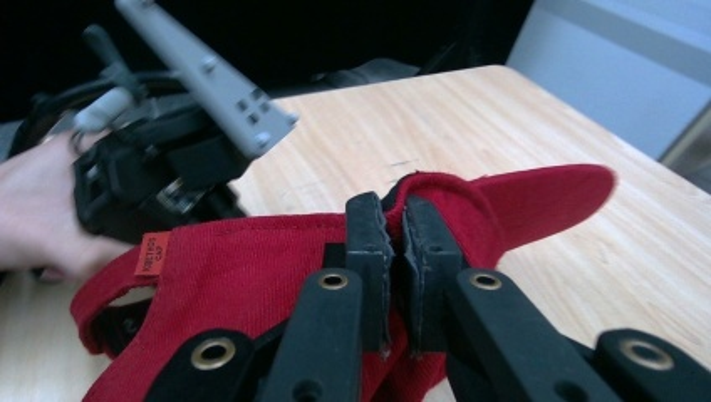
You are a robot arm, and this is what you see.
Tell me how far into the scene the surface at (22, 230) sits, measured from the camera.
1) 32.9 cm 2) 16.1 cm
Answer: 2
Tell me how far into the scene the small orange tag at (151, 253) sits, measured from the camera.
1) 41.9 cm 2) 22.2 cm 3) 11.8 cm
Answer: 3
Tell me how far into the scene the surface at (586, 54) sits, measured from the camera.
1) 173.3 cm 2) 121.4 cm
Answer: 2
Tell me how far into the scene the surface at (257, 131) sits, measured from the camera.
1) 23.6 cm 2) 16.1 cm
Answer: 2
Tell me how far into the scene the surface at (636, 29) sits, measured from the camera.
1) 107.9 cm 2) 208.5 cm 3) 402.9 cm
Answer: 1
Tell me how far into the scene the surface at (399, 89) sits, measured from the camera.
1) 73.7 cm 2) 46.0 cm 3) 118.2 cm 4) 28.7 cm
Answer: 2
